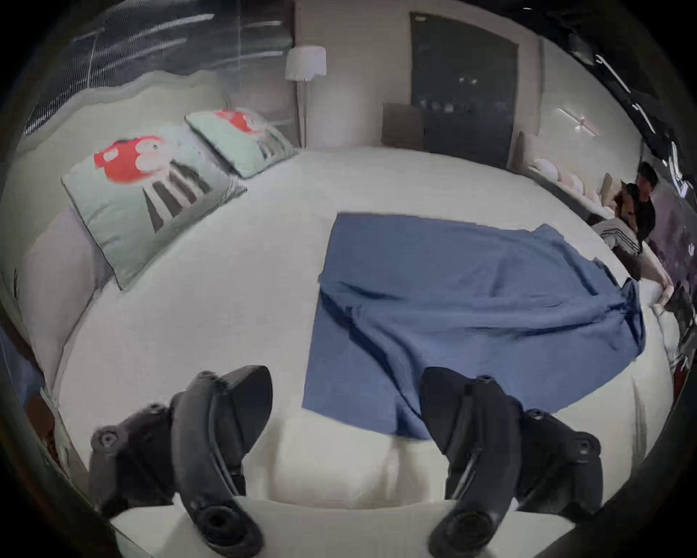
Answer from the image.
- Let me know the depth of the surface at [435, 243]. (Unit: metres)
- ~0.298 metres
- Give me the range from the camera to the surface at [235, 279]. (Unit: metres)
- ~0.250 metres
- distance camera the surface at [468, 135]
(Unit: metres)
- ~1.943 metres
- So how far is the surface at [468, 135] from the surface at [435, 243]? (Unit: metres)
- ~2.808 metres
- How far away from the viewer does the surface at [384, 255] sit? (Unit: metres)
- ~0.279 metres
- Which of the surface at [400, 267] and the surface at [414, 383] is at the greater distance from the camera?
- the surface at [400, 267]
- Estimate depth: the surface at [501, 193]. (Unit: metres)
- ~0.532 metres
- How long would a straight line from the surface at [501, 193] to the surface at [384, 255] be? (Unit: metres)
- ~0.584 metres
